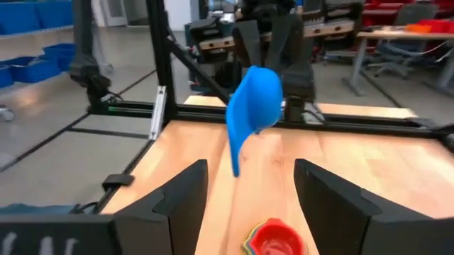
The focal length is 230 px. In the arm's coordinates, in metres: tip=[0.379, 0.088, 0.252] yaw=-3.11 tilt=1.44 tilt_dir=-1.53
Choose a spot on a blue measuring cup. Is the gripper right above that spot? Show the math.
Blue measuring cup: pixel (252, 114)
Spot straight below the gripper: below the image
Error right in the image ~ 0.008 m
Error up in the image ~ 0.067 m
Image right, in the arm's axes = (cos(yaw), sin(yaw)) = (cos(-3.11), sin(-3.11)) = (-1.000, -0.032)
Image up, in the arm's axes = (-sin(yaw), cos(yaw)) = (0.032, -1.000)
Move = error right * image right + error up * image up = 0.008 * (-1.000, -0.032) + 0.067 * (0.032, -1.000) = (-0.006, -0.067) m
New position = tip + move = (0.379, 0.088) + (-0.006, -0.067) = (0.373, 0.021) m
Distance to move = sqrt((-0.006)**2 + (-0.067)**2) = 0.067 m
Lined up (within 0.02 m)? 0.067 >= 0.02, so no
